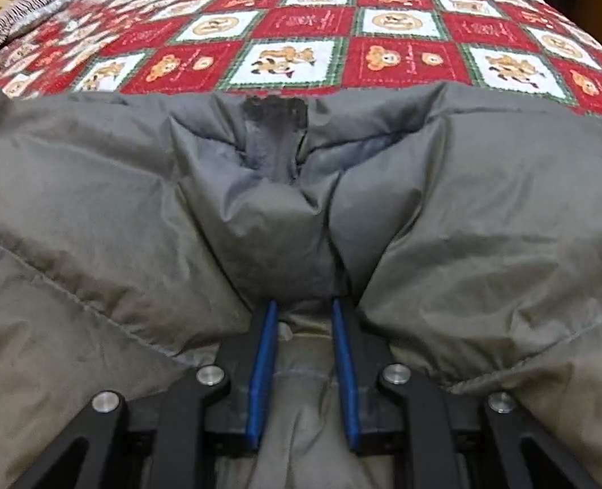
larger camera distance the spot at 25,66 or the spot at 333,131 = the spot at 25,66
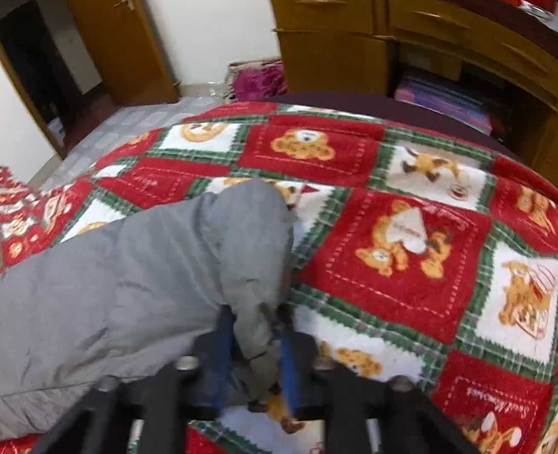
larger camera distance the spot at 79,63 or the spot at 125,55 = the spot at 79,63
